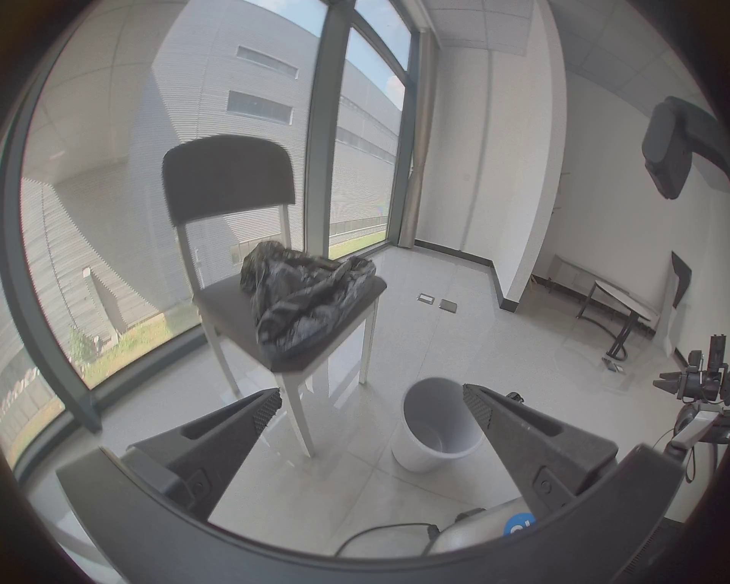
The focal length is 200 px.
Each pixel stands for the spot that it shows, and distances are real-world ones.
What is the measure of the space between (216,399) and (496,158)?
3193mm

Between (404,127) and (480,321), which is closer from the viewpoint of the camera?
(480,321)

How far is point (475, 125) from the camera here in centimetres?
173.6

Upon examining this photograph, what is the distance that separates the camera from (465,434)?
43.7 centimetres

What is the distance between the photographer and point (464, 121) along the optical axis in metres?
1.769

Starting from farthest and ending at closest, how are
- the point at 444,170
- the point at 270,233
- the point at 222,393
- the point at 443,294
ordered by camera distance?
the point at 444,170, the point at 443,294, the point at 270,233, the point at 222,393

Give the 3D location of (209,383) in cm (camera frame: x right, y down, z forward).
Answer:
(-62.2, 36.3, 61.6)

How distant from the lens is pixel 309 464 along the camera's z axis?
18.18 inches

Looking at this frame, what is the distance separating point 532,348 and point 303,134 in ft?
6.427

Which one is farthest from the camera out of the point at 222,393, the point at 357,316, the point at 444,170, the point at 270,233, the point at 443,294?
the point at 444,170

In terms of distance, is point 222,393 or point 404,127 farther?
point 404,127

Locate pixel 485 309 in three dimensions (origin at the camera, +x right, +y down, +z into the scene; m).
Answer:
(0.920, 0.125, 1.367)

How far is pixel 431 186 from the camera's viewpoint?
7.691ft

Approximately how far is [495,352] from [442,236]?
1974 millimetres

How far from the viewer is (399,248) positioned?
2521 millimetres

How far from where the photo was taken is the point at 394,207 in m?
2.399

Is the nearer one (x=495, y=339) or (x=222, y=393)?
(x=222, y=393)

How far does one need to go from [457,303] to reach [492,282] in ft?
2.680

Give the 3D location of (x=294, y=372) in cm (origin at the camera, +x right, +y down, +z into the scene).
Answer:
(-10.7, 12.1, 27.7)

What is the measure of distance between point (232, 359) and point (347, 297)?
73.4cm

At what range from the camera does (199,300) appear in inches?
15.08

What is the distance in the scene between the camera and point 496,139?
1.698m

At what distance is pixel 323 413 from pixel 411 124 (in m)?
2.785
